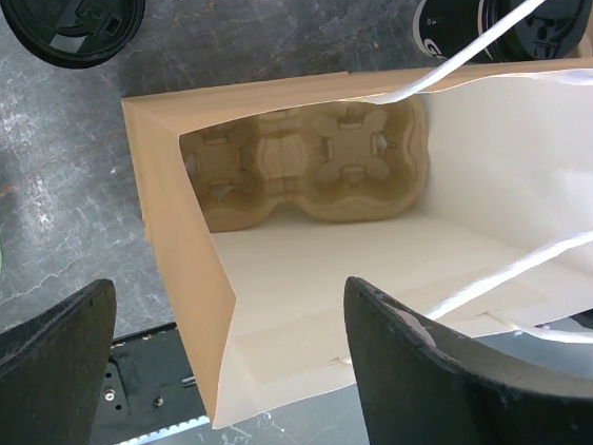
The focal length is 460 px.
The distance from the fingertips to the paper bag near 526,193 is 19.8 centimetres.
